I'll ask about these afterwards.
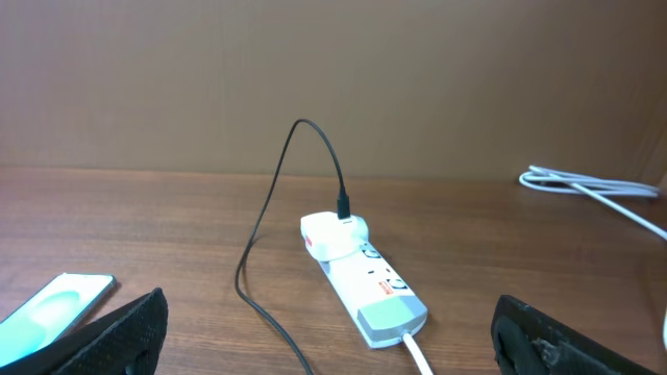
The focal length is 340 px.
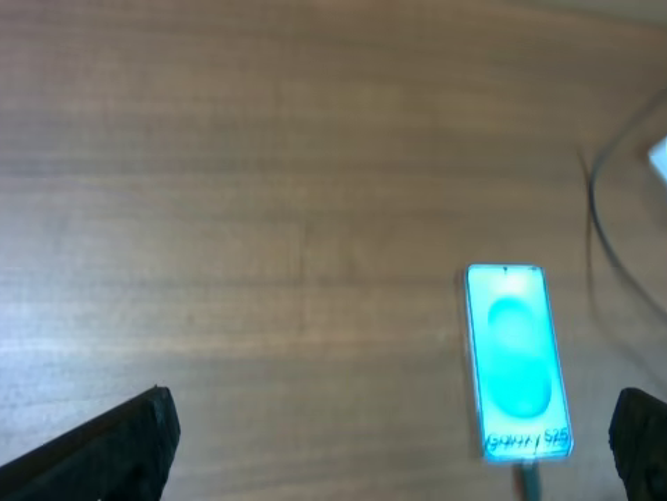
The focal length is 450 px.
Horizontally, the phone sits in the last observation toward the right.
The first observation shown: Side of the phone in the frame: left.
